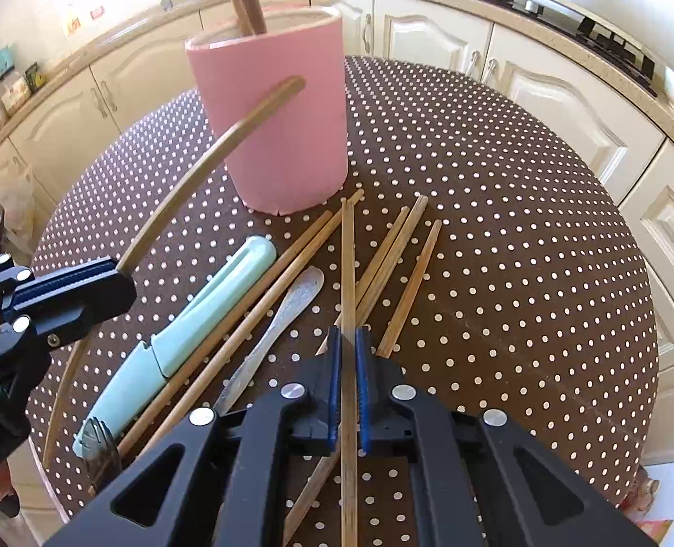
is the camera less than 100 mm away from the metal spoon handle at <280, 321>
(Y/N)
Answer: N
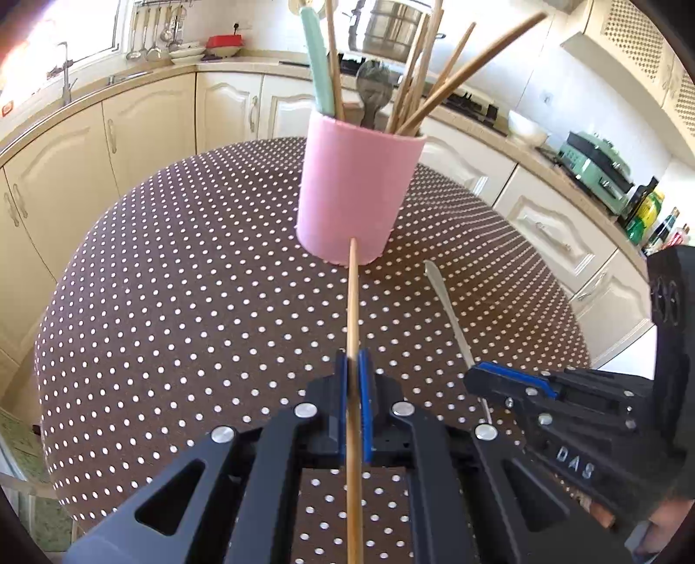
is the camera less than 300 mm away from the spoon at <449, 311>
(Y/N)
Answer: Y
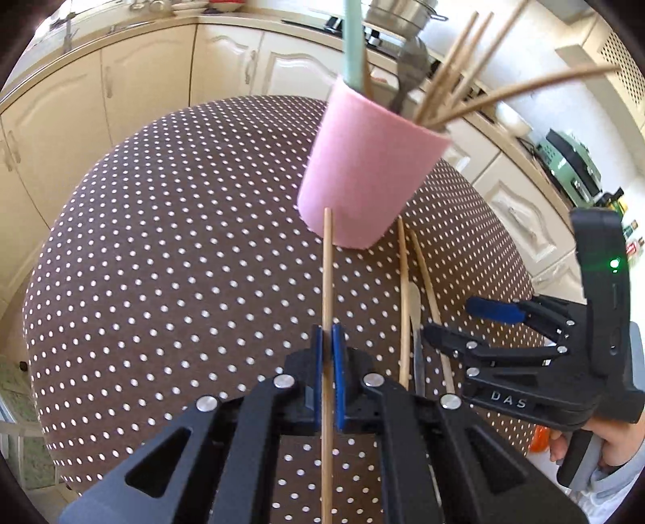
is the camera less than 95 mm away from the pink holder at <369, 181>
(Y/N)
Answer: N
